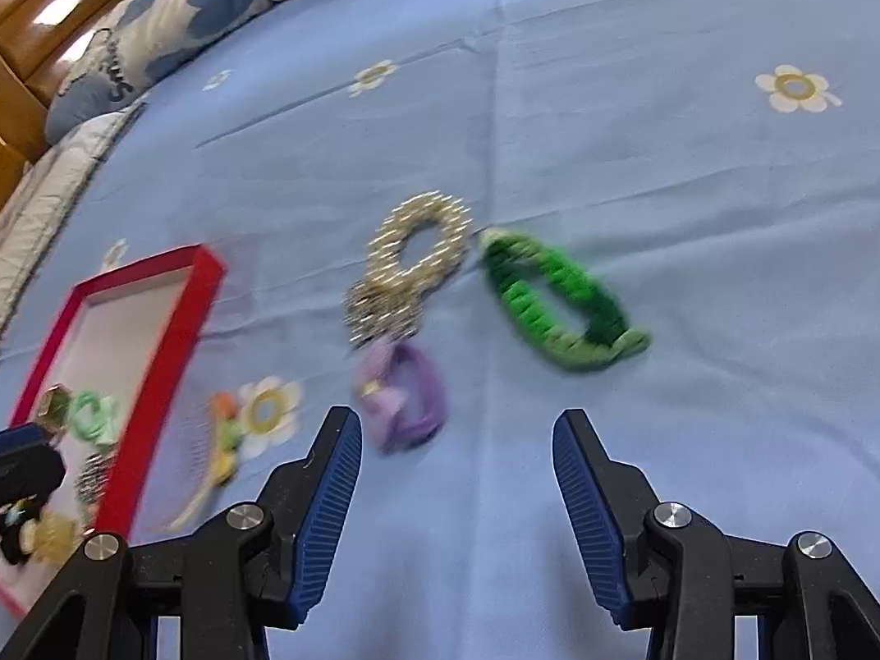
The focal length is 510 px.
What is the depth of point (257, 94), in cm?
50.6
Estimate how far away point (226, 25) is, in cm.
74.3
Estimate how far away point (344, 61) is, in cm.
45.5
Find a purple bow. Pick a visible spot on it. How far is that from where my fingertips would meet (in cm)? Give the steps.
Where the fingertips would meet: pixel (455, 429), depth ≈ 12.9 cm
Purple bow: pixel (397, 383), depth ≈ 20.6 cm
Ahead = object depth − fingertip depth = 20.6 − 12.9 = 7.7 cm
Right of the fingertips ≈ -2.3 cm
Down from the fingertips ≈ 0.2 cm
Distance = √(ahead² + right² + down²) = √(7.7² + (-2.3)² + 0.2²) = 8.0 cm
